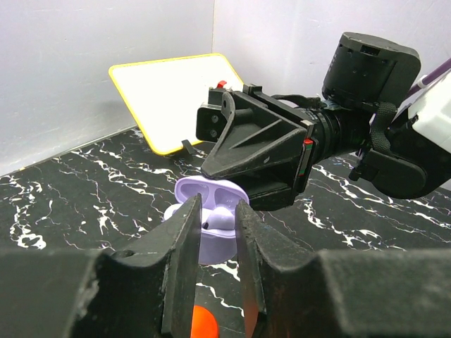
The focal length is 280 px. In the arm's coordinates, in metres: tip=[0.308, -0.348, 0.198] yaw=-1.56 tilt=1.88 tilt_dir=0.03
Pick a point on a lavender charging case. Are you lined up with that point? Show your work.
Lavender charging case: at (221, 195)
Going straight down, the gripper lands at: (215, 224)
Error right in the picture ≈ 0.003 m
Error up in the picture ≈ 0.018 m
Picture right, in the arm's axes = (cos(yaw), sin(yaw)) = (cos(-1.56), sin(-1.56)) = (0.011, -1.000)
Picture up, in the arm's axes = (-sin(yaw), cos(yaw)) = (1.000, 0.011)
Move = error right × picture right + error up × picture up = 0.003 × (0.011, -1.000) + 0.018 × (1.000, 0.011) = (0.018, -0.003) m
Goal = tip + move = (0.308, -0.348) + (0.018, -0.003) = (0.326, -0.351) m
Length of the move = √(0.018² + (-0.003)²) = 0.018 m
Lined up (within 0.02 m)? 0.018 < 0.02, so yes
